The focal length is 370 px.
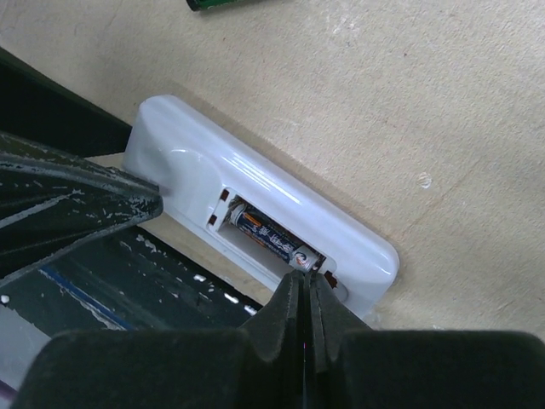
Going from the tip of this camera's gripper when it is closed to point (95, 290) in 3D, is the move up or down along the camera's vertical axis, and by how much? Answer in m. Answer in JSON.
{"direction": "down", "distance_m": 0.024}

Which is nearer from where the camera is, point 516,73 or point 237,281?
point 516,73

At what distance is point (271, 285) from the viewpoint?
0.165 m

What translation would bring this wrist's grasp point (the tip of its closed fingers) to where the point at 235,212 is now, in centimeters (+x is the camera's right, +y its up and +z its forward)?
(-2.9, 2.5, 1.2)

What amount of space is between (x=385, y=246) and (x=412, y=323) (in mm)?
44

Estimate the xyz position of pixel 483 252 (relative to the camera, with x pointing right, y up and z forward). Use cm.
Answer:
(8.5, -1.9, 14.1)

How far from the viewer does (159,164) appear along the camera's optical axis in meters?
0.166

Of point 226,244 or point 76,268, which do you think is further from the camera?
point 76,268

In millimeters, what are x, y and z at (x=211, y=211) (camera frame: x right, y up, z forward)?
(-26, -3, 162)

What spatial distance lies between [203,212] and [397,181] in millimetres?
83

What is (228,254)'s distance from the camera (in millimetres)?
169

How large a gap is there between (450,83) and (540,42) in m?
0.030

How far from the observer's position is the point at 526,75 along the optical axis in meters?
0.119

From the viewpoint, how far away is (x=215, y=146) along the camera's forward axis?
0.511 ft

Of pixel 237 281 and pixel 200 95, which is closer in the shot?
pixel 200 95

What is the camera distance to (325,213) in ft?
0.482

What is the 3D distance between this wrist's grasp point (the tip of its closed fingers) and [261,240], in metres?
0.024

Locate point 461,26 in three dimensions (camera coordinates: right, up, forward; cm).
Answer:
(6.6, 6.2, 12.4)

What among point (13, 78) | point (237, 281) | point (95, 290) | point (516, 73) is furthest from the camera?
point (95, 290)

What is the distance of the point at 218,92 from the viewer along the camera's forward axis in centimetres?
16.9

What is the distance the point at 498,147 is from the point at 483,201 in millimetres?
21

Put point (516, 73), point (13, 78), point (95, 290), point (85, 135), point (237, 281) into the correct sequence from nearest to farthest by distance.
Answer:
point (516, 73), point (13, 78), point (85, 135), point (237, 281), point (95, 290)

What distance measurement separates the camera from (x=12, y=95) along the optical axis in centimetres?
14.6

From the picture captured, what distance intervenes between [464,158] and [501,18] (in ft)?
0.160

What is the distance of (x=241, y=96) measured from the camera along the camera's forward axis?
0.541 feet

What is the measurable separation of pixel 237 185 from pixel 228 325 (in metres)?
0.088

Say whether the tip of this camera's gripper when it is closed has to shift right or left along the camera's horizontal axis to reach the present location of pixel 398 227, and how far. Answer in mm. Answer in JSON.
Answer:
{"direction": "right", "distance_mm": 40}
